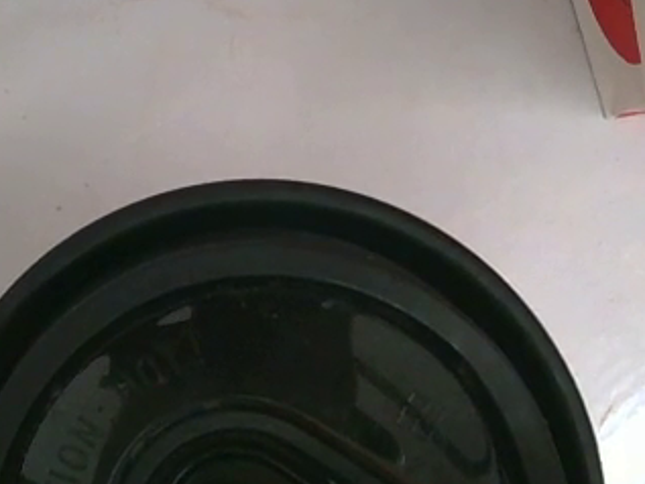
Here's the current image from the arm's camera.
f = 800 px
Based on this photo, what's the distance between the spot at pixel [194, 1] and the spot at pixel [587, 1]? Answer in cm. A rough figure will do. 10 cm
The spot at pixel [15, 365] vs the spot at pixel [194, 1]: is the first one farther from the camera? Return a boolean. false
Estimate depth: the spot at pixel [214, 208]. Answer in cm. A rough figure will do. 10 cm
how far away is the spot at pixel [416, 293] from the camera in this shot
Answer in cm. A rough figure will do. 11 cm
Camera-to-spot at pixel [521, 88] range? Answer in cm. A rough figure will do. 23 cm
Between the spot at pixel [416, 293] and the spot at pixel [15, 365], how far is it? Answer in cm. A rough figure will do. 5 cm
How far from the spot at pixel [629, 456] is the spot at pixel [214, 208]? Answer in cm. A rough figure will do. 16 cm
